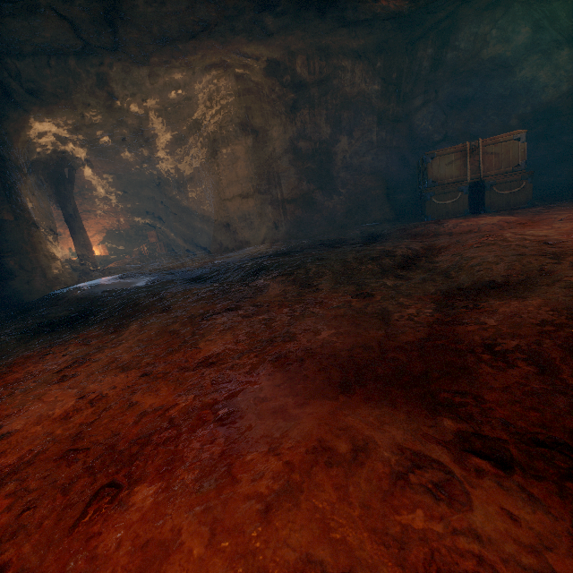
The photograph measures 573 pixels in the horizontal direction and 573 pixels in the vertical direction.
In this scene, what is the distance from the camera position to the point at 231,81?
8.38 metres

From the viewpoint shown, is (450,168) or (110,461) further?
(450,168)

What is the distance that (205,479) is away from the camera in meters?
0.92

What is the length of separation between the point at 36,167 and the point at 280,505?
12410mm

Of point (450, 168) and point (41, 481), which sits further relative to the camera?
point (450, 168)

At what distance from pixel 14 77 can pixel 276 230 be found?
7106 millimetres

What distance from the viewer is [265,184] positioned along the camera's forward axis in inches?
389

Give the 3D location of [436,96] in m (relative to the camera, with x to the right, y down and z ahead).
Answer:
(5.10, -6.47, 9.74)

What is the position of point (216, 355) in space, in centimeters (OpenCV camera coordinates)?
(-46, 45, 187)

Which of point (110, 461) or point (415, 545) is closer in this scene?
point (415, 545)

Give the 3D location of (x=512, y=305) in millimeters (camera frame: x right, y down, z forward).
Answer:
(1389, 118, 1761)

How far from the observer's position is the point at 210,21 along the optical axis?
20.8ft

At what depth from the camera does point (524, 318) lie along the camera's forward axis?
5.09 feet

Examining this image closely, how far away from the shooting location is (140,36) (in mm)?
6398

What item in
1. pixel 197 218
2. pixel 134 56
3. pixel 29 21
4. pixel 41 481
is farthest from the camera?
pixel 197 218

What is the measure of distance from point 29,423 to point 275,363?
4.43 feet

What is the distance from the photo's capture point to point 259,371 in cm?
160

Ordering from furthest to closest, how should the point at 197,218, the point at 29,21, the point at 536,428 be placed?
the point at 197,218, the point at 29,21, the point at 536,428

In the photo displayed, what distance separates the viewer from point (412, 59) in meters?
8.86

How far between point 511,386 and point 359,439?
70cm

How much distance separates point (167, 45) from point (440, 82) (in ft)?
27.8

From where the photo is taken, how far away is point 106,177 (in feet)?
48.7

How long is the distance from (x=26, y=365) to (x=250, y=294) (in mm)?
1969
